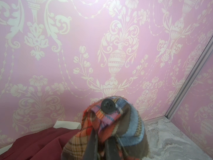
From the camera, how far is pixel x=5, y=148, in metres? About 0.364 m.
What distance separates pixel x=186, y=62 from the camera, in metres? About 0.614 m.
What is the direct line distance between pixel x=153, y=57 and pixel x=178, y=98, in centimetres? About 47.7 cm.
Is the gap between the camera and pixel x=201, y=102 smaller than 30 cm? No.
